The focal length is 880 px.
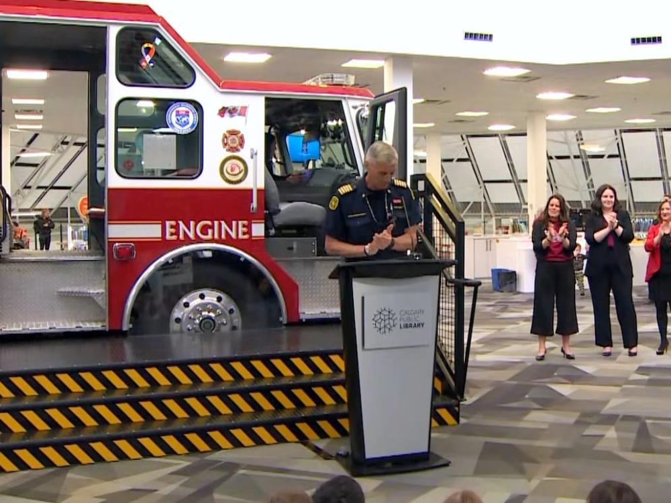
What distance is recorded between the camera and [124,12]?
6.43 meters

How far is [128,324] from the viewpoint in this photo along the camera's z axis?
6425 mm

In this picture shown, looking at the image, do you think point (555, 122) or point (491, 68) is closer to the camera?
point (491, 68)

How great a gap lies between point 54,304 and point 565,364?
15.8ft

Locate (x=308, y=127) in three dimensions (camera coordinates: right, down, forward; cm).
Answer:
(-24, -108, 766)

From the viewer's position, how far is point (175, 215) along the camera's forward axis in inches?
257

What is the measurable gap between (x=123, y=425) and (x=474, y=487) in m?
2.09

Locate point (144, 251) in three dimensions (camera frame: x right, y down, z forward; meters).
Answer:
(-1.40, 0.00, 6.43)

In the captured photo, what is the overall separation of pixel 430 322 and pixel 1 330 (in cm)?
319

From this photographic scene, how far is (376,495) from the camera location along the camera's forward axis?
4.66 meters

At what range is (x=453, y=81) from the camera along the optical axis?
54.1 ft

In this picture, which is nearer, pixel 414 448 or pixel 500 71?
pixel 414 448

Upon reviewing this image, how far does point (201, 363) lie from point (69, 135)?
20462 millimetres

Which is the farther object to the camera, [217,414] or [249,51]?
[249,51]

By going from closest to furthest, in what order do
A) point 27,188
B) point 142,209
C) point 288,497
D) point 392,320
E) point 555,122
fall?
point 288,497, point 392,320, point 142,209, point 555,122, point 27,188

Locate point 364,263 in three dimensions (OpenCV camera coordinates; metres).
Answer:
(0.15, 0.06, 4.78)

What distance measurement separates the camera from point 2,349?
5.95m

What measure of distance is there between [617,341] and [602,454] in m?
4.87

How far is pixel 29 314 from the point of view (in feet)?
20.9

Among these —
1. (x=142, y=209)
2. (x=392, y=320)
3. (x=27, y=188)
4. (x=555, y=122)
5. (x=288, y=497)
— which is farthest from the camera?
(x=27, y=188)

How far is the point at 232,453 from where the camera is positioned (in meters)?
5.38

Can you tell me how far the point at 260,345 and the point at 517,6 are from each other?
9396 mm

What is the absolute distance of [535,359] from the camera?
883 centimetres
